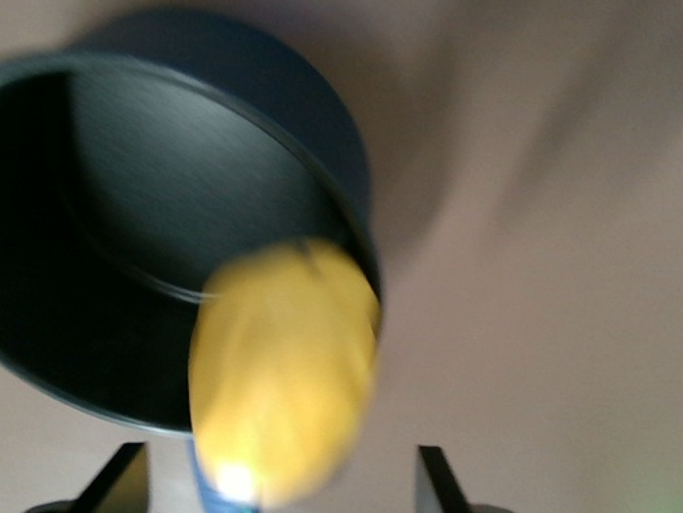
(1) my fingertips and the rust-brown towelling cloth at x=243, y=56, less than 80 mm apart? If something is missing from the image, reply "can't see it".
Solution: can't see it
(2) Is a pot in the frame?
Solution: yep
